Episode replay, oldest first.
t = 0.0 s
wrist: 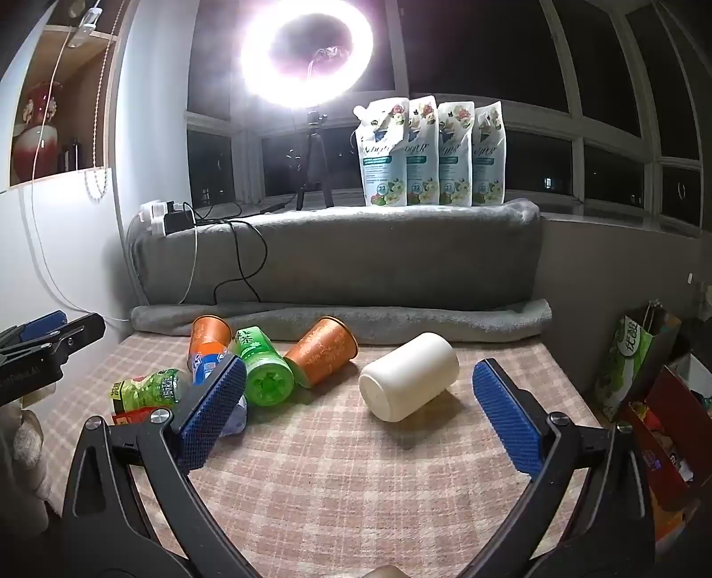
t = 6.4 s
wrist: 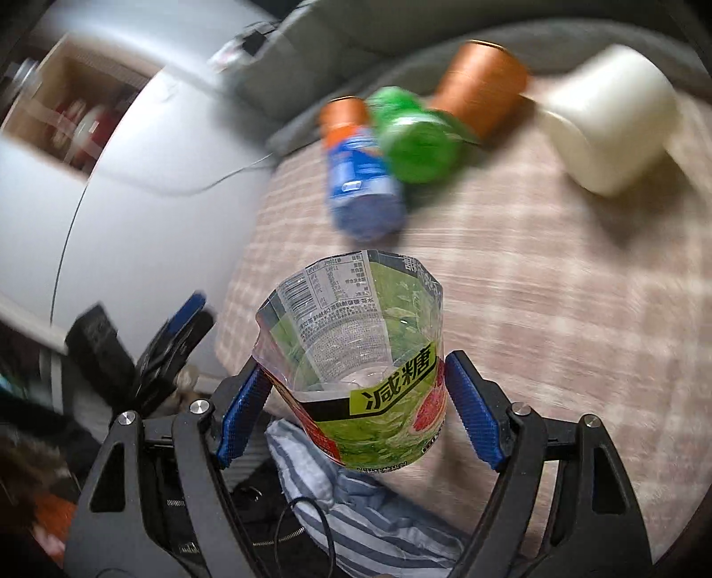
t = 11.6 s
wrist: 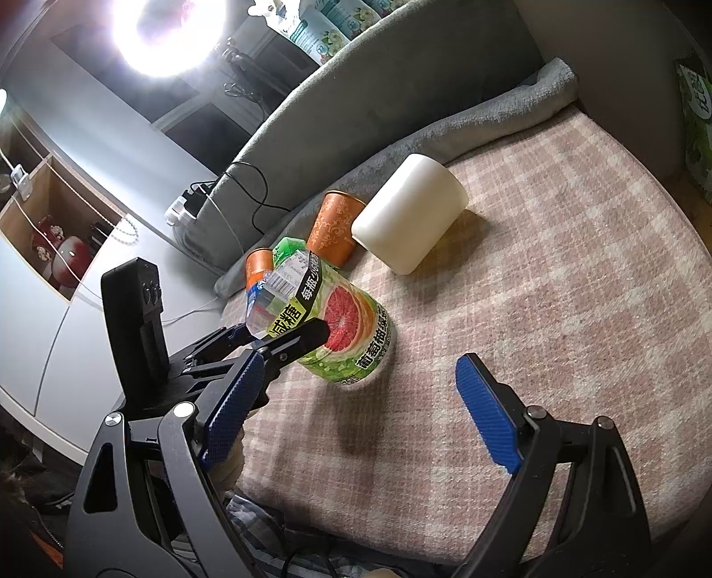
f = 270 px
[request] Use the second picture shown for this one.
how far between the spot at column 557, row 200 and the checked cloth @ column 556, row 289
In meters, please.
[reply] About 0.06 m
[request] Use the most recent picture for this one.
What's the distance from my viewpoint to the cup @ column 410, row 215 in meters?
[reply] About 0.22 m
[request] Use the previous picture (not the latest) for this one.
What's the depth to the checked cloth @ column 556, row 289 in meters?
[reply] About 0.13 m
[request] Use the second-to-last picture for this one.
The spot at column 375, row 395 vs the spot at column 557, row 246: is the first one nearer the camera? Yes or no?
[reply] Yes
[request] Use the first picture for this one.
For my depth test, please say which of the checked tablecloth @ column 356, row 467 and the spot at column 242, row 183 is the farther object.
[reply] The spot at column 242, row 183
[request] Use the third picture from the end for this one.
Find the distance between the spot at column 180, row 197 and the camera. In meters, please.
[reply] About 0.69 m
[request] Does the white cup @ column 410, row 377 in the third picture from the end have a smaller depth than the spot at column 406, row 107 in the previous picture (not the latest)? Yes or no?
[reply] No
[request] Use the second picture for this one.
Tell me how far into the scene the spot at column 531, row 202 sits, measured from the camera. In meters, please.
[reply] About 0.16 m
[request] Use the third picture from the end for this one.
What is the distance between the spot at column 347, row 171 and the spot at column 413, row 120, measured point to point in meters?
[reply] About 0.74 m
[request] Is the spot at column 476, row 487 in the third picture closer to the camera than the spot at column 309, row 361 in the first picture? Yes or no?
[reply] Yes
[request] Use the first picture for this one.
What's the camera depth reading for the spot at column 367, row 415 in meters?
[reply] About 0.29 m
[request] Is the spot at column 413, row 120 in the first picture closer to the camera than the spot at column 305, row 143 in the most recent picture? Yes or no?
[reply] No
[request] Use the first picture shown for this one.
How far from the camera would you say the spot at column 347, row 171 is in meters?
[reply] About 1.16 m
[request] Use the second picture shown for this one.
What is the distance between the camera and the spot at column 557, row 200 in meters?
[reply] About 0.14 m
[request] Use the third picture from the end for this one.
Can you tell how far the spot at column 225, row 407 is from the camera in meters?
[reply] About 0.08 m
